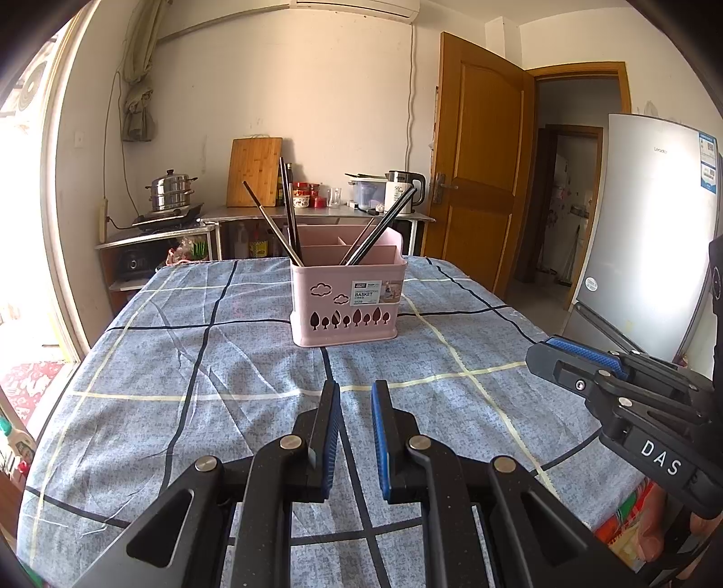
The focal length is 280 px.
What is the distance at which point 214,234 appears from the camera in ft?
3.832

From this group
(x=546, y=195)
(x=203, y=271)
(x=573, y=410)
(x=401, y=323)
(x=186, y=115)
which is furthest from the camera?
(x=546, y=195)

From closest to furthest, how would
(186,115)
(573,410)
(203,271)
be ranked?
(573,410) < (203,271) < (186,115)

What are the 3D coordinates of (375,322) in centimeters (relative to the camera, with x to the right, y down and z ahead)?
(2.3, 0.8, 38.0)

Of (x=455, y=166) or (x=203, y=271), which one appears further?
(x=455, y=166)

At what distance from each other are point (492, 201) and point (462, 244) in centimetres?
36.0

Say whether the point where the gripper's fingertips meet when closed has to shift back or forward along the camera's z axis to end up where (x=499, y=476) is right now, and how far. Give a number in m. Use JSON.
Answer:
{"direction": "back", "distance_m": 0.071}

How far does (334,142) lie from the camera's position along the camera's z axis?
1.480 m

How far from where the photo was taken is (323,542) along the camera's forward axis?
0.148 m

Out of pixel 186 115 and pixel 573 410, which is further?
pixel 186 115

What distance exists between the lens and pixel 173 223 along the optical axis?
3.549 ft

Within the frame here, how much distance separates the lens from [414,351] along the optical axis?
0.364m

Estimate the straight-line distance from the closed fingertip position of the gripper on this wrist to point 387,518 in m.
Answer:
0.126

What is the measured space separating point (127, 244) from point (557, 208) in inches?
164.84

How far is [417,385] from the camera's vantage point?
307mm

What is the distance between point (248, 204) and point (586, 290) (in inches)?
68.89

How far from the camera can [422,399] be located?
0.943 feet

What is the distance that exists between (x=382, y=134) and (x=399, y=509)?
188.2 centimetres

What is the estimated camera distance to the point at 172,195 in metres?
1.108

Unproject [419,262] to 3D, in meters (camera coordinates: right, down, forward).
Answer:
(0.156, -0.138, 0.694)

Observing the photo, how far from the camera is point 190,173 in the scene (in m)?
1.331

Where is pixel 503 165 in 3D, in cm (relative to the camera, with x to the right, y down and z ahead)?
(93.2, -96.6, 141.3)

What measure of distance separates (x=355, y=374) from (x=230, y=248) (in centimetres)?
143.6

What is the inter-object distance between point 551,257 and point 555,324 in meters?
1.490

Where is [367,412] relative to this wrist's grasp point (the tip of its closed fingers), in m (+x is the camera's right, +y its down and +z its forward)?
(0.009, 0.061, 0.136)

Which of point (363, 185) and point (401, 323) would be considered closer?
point (401, 323)

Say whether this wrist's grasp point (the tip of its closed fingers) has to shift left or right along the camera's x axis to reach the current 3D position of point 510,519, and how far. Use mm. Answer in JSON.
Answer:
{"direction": "right", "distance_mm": 36}
